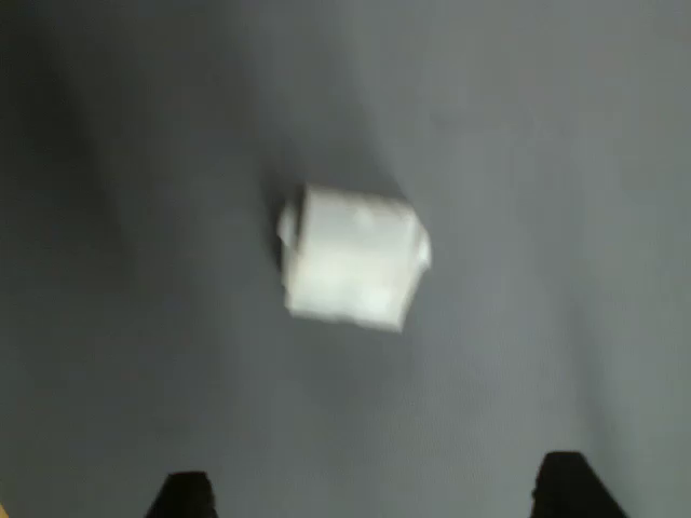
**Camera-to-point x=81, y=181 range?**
6.1 inches.

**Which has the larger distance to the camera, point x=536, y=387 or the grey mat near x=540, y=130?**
Point x=536, y=387.

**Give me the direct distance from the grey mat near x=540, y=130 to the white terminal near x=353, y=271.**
2.2 inches.

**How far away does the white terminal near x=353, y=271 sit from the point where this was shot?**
6.1 inches.

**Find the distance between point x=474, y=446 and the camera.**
7.6 inches.

